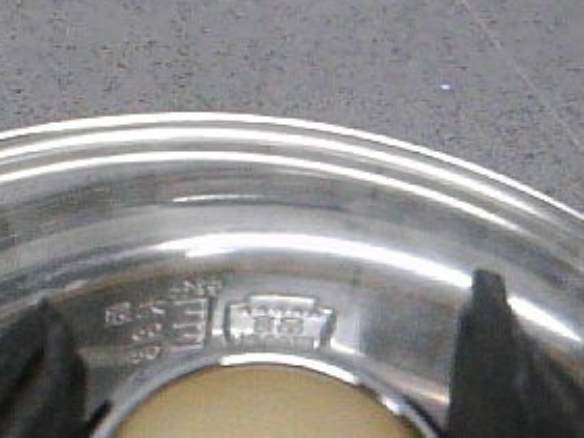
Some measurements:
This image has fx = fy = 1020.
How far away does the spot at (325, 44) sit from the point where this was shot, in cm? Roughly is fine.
51 centimetres
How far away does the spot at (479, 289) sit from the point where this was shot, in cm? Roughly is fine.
13 centimetres
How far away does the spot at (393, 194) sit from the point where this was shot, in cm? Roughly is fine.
20 centimetres
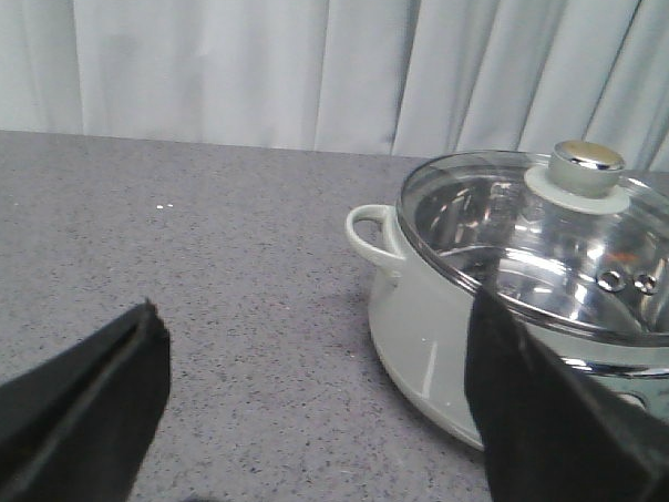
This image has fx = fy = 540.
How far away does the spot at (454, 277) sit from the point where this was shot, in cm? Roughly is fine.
33 centimetres
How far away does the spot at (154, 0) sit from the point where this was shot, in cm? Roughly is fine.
64 centimetres
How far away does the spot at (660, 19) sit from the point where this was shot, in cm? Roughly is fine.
71 centimetres
